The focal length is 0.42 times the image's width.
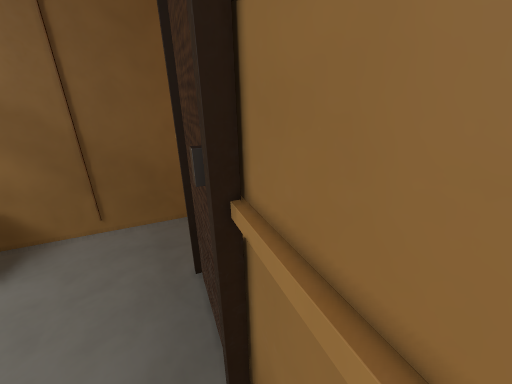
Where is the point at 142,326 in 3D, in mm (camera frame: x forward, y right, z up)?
(1366, -688, -816)

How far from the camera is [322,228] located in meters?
0.304

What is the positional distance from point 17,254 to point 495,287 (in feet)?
10.193

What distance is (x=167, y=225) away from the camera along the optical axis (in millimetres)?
2553

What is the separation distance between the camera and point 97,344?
4.153 feet

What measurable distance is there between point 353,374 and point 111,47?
2.659 m

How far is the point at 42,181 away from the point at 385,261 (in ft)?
9.269

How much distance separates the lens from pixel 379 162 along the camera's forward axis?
0.682 ft

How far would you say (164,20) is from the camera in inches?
47.62

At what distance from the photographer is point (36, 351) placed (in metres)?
1.236

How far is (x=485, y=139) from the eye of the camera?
0.138 meters

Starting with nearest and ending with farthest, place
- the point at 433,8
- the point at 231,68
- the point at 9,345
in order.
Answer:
1. the point at 433,8
2. the point at 231,68
3. the point at 9,345

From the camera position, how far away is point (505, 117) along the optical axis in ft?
0.421

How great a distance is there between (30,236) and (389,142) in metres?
3.089

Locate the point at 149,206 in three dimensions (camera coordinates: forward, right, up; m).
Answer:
(2.534, -1.199, -0.163)

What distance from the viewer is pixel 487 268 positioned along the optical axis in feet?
0.480

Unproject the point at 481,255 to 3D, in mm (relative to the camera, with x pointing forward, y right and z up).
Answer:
(148, 148, -42)

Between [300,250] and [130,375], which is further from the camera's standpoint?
[130,375]

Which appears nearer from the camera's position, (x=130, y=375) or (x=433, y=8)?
(x=433, y=8)

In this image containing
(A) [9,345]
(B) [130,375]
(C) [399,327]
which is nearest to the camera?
(C) [399,327]

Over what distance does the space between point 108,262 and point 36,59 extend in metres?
1.763

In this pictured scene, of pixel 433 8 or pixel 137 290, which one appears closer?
pixel 433 8

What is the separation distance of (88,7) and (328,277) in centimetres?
268.3
